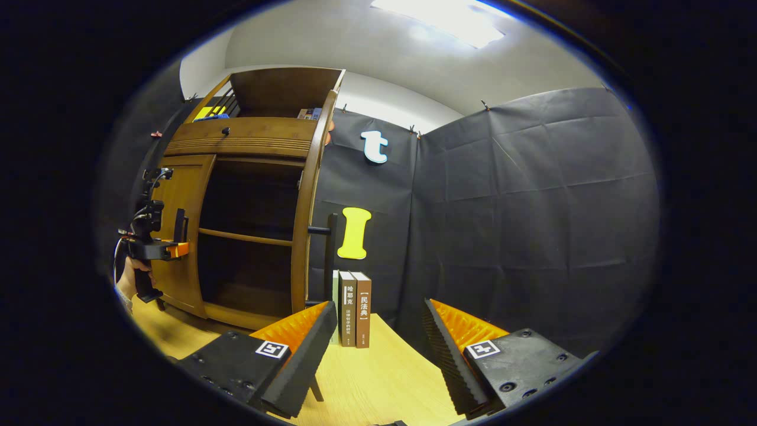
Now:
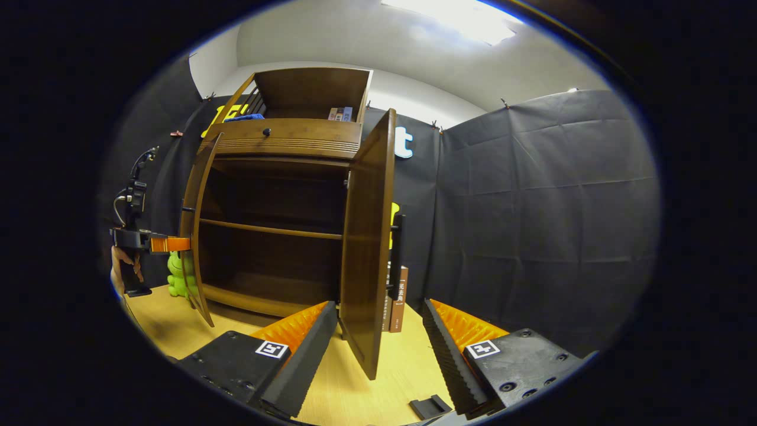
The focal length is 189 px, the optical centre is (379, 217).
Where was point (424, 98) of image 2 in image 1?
[404, 103]
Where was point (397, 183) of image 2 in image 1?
[369, 189]
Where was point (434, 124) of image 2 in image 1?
[412, 129]
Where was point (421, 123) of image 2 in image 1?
[399, 128]
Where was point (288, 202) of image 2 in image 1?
[251, 207]
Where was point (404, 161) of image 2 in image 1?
[378, 166]
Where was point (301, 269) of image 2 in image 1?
[265, 279]
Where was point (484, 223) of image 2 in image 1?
[461, 231]
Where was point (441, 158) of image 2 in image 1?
[417, 163]
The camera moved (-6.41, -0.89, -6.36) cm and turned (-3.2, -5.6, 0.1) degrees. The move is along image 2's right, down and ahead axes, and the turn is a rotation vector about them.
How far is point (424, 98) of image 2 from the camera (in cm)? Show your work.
Same point in image 1: (404, 103)
Lens distortion: too large to triangulate
Depth ≈ 159.5 cm
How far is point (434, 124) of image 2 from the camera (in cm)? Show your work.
Same point in image 1: (412, 129)
Lens distortion: too large to triangulate
Depth ≈ 132.9 cm
